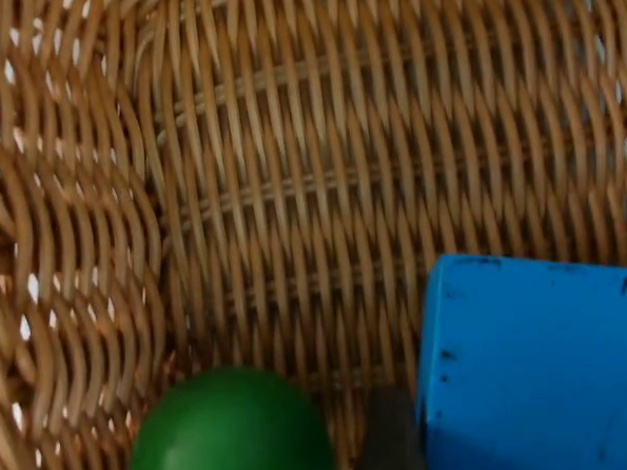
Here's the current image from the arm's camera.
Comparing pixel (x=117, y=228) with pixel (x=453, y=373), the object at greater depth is pixel (x=117, y=228).
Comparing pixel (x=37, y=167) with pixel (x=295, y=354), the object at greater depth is pixel (x=295, y=354).
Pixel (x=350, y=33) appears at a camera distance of 171 millimetres.
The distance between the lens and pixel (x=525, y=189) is 169 millimetres.
